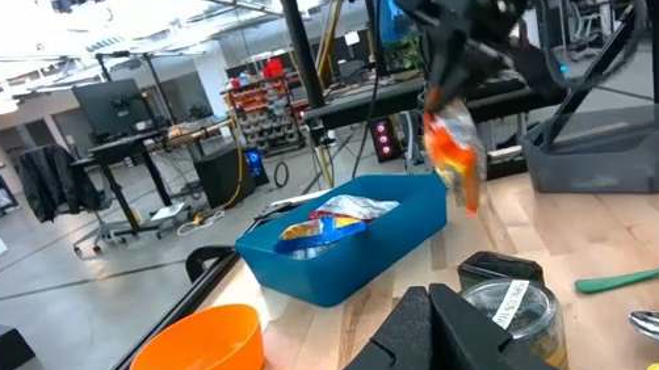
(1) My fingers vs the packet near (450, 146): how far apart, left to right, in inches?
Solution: right 2.2in
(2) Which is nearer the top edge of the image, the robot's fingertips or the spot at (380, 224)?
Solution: the spot at (380, 224)
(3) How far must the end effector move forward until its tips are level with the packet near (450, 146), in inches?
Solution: 13.6in
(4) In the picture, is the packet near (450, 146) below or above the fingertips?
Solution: above
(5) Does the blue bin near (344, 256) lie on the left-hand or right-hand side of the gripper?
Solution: left
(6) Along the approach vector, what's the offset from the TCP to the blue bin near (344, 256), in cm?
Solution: 34.0cm
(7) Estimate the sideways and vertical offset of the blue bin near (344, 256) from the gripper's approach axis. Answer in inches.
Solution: left 2.3in / down 5.4in
